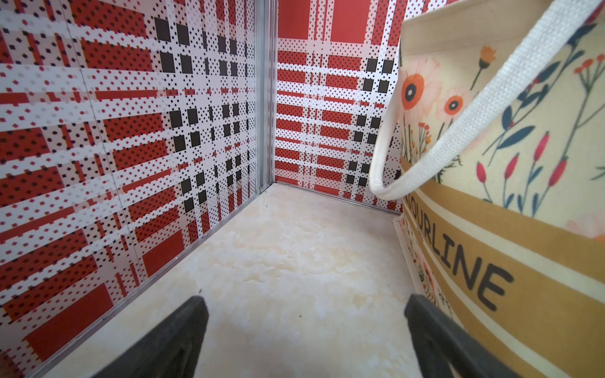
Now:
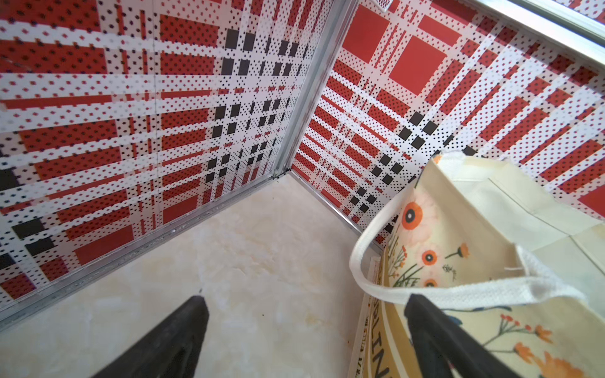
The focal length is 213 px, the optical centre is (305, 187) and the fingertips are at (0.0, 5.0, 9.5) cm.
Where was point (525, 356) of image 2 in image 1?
out of view
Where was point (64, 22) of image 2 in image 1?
out of view
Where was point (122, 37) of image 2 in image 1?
[22, 16]
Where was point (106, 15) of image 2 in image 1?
out of view
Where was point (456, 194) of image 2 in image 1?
[444, 14]
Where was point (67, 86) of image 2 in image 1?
out of view
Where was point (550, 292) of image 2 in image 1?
out of view
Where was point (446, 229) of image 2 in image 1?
[454, 62]
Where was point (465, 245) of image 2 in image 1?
[486, 48]
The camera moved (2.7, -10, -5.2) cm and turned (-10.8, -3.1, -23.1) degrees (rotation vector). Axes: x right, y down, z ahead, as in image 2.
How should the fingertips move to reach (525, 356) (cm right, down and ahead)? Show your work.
In image 1: out of view, so can't triangulate
Depth: about 13.2 cm
Right of the camera: about 13.7 cm
Down from the camera: about 9.9 cm
From the fingertips = (right, down, depth) - fingertips = (13.7, 9.9, 13.2) - (0.0, 5.0, 9.5) = (13.7, 4.9, 3.7) cm
Between the fingers? no
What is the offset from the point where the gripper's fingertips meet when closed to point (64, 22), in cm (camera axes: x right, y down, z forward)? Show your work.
In image 1: out of view, so can't triangulate
Depth: about 16.1 cm
Right of the camera: about -18.2 cm
Down from the camera: about -11.6 cm
From the fingertips = (right, down, depth) - fingertips = (-18.2, -11.6, 16.1) - (0.0, 5.0, 9.5) = (-18.2, -16.6, 6.6) cm
Between the fingers? no
